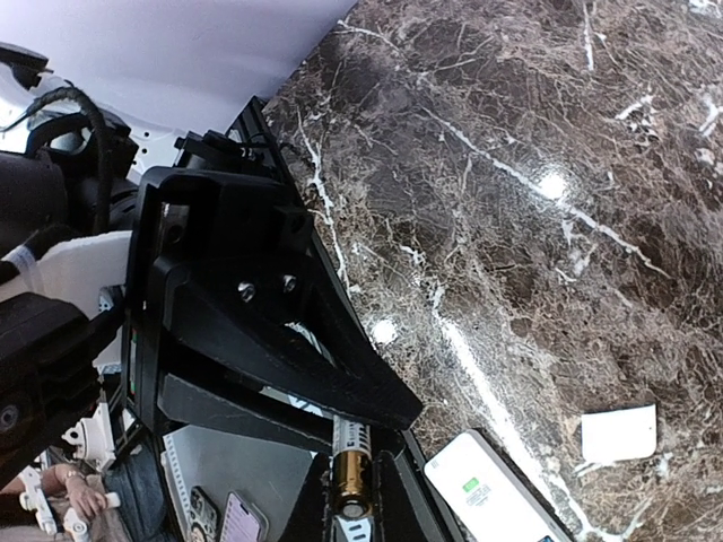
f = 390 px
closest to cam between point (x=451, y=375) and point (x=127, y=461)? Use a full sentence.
From the camera's viewpoint, the closer of point (x=451, y=375) and point (x=127, y=461) is point (x=451, y=375).
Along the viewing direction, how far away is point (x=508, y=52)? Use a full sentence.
Point (x=508, y=52) has a depth from the camera of 31.4 centimetres.
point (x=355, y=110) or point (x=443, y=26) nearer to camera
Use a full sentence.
Point (x=355, y=110) and point (x=443, y=26) differ in depth, and the closer of them is point (x=443, y=26).
